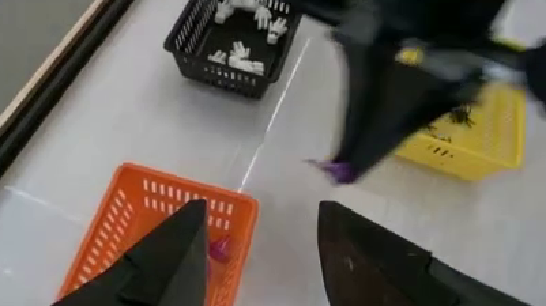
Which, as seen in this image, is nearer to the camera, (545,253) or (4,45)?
(545,253)

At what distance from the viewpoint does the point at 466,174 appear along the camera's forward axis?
1.390 ft

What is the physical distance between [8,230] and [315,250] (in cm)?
26.1

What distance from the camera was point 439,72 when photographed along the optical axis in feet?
0.690

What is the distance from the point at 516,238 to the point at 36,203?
42.6cm

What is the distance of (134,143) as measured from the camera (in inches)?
16.12

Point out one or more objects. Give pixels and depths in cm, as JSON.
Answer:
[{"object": "black basket", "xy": [233, 23], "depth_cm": 49.5}]

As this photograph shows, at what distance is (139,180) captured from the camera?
13.50 inches

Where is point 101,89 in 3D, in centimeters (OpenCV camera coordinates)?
(-17.6, -6.6, 43.5)

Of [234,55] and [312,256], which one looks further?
[234,55]

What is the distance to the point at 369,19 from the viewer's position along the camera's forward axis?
22.9 centimetres

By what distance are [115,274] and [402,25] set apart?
18.9cm

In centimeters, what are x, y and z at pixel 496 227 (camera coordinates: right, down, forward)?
(19.8, 6.7, 41.9)

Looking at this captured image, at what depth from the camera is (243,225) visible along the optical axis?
0.341m

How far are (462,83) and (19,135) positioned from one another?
0.366 m

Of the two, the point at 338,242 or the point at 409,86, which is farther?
the point at 409,86

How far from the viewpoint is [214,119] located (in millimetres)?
435

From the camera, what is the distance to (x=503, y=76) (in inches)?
8.11
